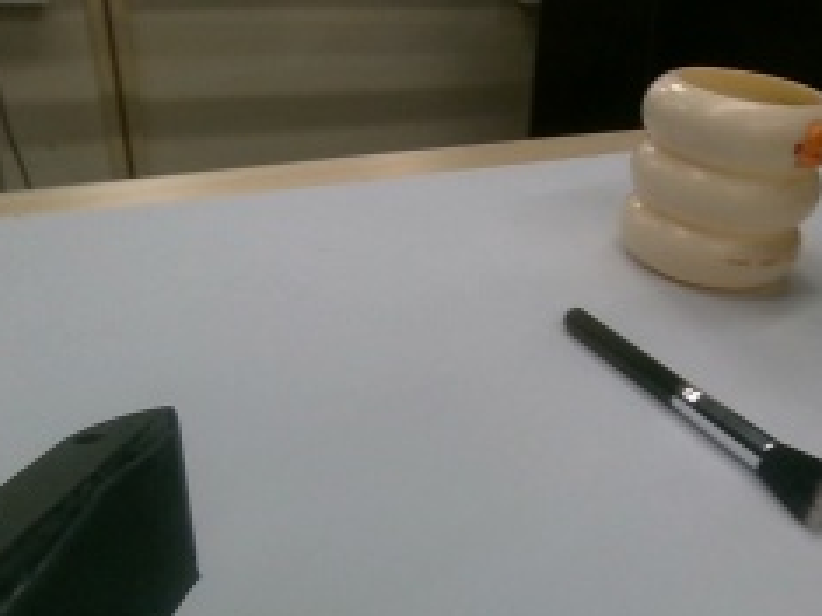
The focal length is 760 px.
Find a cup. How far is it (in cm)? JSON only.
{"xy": [743, 127], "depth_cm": 35.9}
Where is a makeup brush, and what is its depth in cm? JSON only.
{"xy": [809, 484], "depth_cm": 26.2}
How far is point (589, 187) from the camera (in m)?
0.528
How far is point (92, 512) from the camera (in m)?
0.071
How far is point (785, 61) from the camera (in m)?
1.210
